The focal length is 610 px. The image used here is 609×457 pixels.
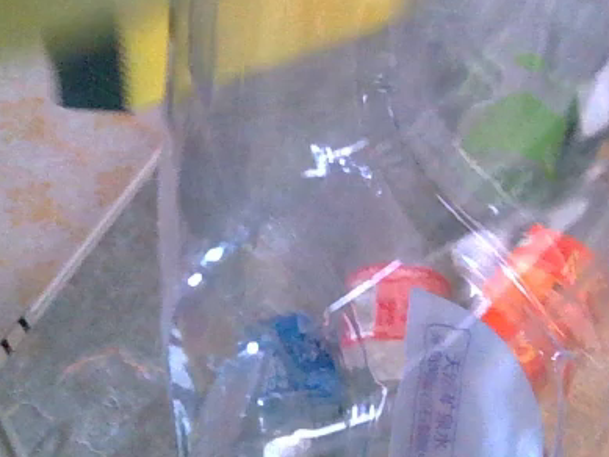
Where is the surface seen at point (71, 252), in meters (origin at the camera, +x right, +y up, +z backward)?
(-0.271, -0.030, -0.752)

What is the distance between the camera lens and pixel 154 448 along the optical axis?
461 millimetres

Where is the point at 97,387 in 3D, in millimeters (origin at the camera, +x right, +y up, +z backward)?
(-175, -136, -535)

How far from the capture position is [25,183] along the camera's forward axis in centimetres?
69.9

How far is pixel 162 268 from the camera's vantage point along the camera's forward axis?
0.568 meters

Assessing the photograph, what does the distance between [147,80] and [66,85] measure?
0.65 inches

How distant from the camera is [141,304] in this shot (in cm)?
56.1

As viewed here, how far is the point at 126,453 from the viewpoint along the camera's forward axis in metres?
0.475

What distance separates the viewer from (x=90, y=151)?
2.383ft

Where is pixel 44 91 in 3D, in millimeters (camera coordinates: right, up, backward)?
(-268, 142, -681)

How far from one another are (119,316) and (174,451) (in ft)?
0.539

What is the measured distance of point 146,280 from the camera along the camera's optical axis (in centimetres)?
57.5

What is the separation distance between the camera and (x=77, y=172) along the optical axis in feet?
2.383

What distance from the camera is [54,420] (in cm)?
54.8
